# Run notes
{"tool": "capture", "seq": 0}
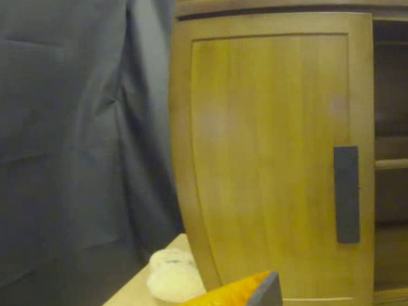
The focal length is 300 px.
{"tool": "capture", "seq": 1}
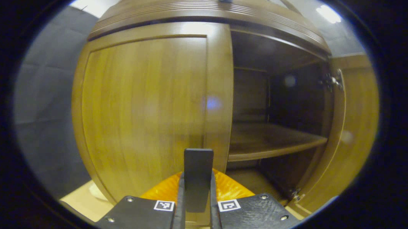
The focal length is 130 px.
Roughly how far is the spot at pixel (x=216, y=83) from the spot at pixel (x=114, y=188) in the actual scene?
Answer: approximately 12.1 in
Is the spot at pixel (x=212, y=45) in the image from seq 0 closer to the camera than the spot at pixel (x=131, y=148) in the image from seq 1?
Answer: no
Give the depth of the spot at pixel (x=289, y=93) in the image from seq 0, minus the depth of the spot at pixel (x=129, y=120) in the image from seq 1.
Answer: 8.8 in
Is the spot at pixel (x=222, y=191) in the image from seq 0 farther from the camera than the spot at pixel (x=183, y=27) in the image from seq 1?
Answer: yes
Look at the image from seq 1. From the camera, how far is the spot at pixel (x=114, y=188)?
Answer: approximately 6.4 in
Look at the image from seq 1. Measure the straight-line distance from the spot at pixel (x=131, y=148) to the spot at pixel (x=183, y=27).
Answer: approximately 8.8 in
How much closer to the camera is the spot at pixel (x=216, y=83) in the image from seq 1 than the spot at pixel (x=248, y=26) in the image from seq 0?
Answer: 8.7 in
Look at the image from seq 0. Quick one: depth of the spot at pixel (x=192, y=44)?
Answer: approximately 16.0 in
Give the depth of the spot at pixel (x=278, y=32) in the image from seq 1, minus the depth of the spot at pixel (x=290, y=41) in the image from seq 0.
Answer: -8.1 in
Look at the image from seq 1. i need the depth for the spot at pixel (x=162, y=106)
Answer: approximately 5.9 in
